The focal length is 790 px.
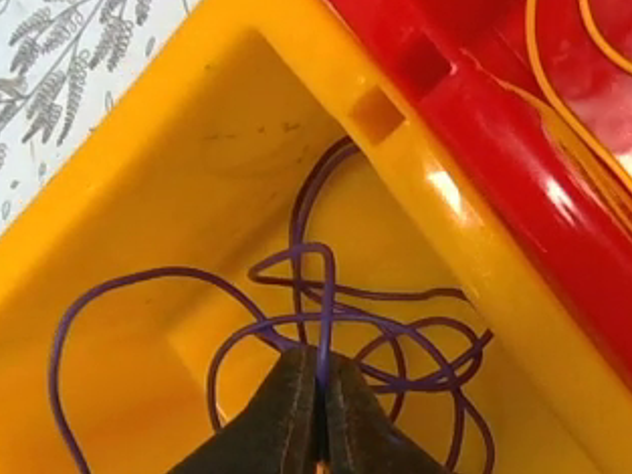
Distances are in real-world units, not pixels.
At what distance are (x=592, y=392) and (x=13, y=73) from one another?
0.21m

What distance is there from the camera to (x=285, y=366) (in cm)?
13.0

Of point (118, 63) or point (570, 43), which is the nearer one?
point (570, 43)

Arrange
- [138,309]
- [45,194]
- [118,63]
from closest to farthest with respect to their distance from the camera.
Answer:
[45,194] < [138,309] < [118,63]

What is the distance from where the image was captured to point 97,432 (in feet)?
0.58

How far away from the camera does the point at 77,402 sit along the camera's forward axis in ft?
0.57

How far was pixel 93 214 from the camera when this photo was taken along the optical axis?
142mm

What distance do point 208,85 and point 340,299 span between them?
3.43 inches

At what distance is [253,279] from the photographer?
210mm

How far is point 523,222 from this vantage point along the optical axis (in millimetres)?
108

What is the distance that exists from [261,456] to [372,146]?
49 mm

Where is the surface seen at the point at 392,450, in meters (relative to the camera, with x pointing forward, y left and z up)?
(0.093, -0.009, -0.025)

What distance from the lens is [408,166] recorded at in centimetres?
11.4

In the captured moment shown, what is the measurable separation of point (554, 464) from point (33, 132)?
7.02 inches

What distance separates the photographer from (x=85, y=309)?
172mm

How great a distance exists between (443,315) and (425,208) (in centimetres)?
8.3

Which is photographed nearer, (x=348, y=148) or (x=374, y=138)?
(x=374, y=138)

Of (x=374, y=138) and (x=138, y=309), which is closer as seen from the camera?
(x=374, y=138)

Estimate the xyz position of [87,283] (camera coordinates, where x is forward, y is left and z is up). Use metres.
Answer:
(0.161, 0.046, -0.010)

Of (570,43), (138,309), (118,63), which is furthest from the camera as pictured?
(118,63)

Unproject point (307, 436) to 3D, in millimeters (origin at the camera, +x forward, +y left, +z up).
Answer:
(102, 1, -26)

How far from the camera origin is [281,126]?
0.512 ft
